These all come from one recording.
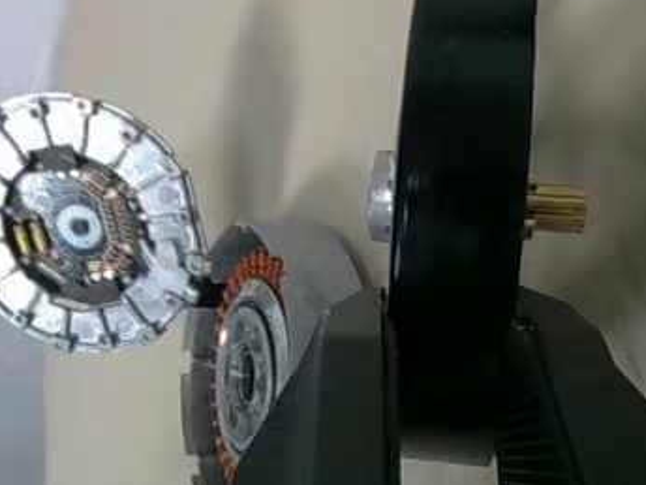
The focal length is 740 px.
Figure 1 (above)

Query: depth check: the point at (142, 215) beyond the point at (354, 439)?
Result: Yes.
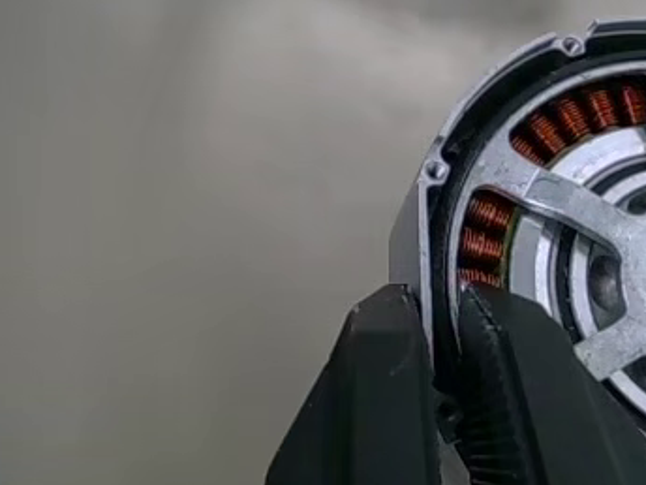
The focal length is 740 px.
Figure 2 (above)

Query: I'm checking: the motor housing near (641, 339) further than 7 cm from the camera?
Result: Yes.
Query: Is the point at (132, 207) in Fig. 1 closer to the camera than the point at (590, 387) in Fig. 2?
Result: No.
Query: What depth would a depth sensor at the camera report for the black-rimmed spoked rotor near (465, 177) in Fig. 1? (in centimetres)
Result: Around 8.0 cm.
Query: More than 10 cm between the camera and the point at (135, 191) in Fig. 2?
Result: Yes.
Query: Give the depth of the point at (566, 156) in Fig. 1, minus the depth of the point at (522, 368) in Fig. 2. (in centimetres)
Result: 6.6 cm.
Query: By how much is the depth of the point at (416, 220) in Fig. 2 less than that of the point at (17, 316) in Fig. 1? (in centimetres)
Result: 15.0 cm.
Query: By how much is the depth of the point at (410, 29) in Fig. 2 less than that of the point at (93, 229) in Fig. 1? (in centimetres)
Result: 8.1 cm.
